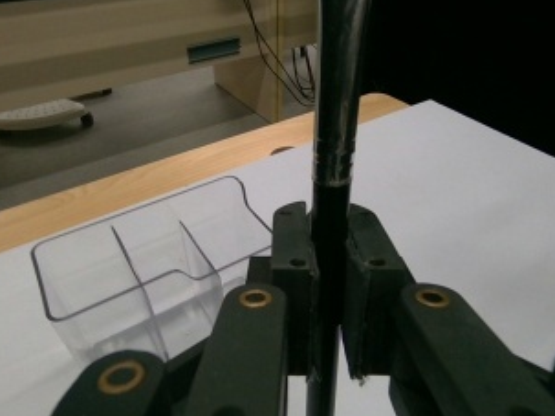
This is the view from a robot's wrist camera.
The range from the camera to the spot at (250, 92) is 1.89m.
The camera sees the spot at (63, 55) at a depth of 1.21m.
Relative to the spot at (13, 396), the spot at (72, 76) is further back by 1.01m.
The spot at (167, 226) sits 0.26m from the camera.
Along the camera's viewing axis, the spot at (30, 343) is 0.28m out.
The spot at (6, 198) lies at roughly 1.39m from the camera.
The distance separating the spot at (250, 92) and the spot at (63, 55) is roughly 0.86m.
